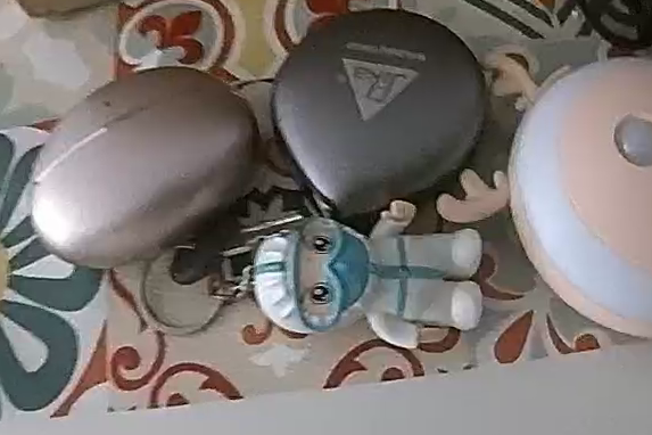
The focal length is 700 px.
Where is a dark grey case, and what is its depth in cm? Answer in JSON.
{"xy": [378, 126], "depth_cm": 15.9}
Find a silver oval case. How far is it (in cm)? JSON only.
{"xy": [145, 180], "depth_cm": 16.1}
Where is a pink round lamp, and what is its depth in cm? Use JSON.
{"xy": [645, 200], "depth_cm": 14.0}
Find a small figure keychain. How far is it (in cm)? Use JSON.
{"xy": [361, 280], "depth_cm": 14.9}
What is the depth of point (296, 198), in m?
0.184
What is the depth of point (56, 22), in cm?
21.5
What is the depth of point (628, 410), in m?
0.158
